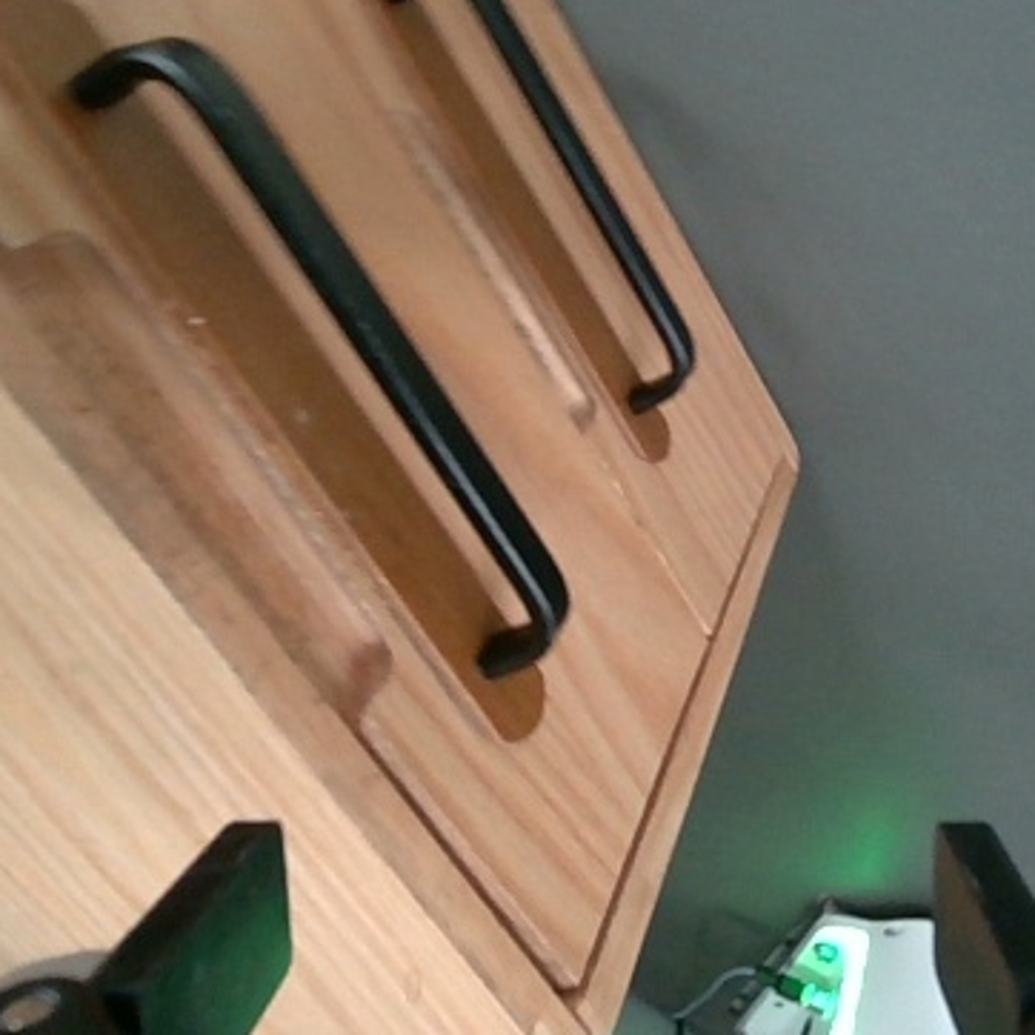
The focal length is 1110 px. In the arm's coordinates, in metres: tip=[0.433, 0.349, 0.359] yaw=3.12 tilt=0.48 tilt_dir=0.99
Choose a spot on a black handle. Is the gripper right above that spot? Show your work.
Black handle: pixel (181, 64)
Spot straight below the gripper: (882, 153)
Offset right in the image ≈ -0.118 m
Offset up in the image ≈ 0.083 m
Image right, in the arm's axes = (cos(yaw), sin(yaw)) = (cos(3.12), sin(3.12)) = (-1.000, 0.022)
Image up, in the arm's axes = (-sin(yaw), cos(yaw)) = (-0.022, -1.000)
Move = offset right · image right + offset up · image up = -0.118 · (-1.000, 0.022) + 0.083 · (-0.022, -1.000) = (0.116, -0.086) m
Target = tip + move = (0.433, 0.349) + (0.116, -0.086) = (0.549, 0.263) m
Distance to move = √(0.116² + (-0.086)²) = 0.144 m
Lined up (within 0.02 m)? 0.144 ≥ 0.02, so no
